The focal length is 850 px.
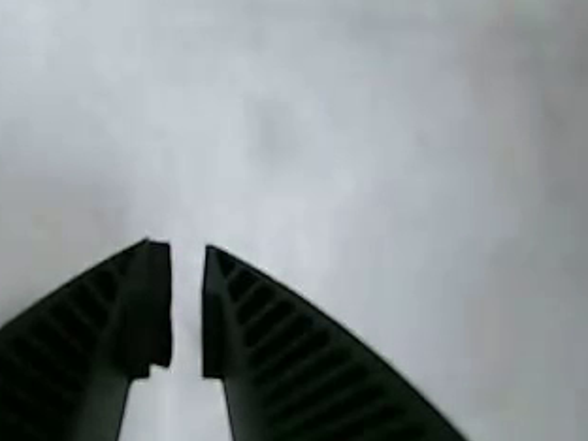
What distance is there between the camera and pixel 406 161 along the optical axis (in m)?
0.15

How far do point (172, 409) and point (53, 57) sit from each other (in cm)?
6.3

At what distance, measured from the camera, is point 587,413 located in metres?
0.15

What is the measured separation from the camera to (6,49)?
0.14 meters

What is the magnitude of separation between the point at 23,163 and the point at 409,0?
0.242 ft

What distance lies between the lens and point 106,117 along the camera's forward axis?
144 millimetres

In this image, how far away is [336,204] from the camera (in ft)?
0.49

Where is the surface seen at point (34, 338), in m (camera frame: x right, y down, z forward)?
(-0.034, 0.015, 0.109)

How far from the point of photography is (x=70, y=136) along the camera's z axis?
14.3 centimetres

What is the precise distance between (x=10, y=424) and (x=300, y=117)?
0.07 meters

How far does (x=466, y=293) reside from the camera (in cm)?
15.0

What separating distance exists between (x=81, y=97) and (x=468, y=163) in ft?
0.22

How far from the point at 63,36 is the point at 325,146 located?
50 mm

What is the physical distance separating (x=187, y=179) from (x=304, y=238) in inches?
0.88

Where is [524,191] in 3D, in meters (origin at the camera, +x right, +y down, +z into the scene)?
(0.040, -0.005, 0.152)

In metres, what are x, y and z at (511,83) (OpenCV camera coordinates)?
(0.038, -0.024, 0.153)

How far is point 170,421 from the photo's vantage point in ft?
0.47

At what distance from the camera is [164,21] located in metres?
0.15
